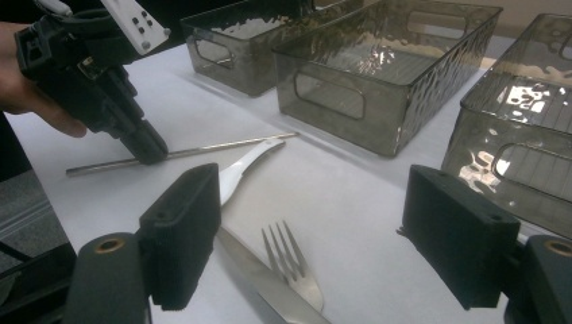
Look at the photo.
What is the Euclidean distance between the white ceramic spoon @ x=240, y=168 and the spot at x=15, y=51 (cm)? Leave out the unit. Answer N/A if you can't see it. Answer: 18.8
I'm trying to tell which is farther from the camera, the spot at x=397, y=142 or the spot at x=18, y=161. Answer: spot at x=18, y=161
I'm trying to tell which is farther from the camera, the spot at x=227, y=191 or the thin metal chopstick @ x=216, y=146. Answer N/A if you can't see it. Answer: thin metal chopstick @ x=216, y=146
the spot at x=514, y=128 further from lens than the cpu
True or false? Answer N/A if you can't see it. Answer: N/A
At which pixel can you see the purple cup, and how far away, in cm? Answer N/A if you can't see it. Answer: N/A
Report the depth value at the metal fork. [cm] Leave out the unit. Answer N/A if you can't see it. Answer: 20.3
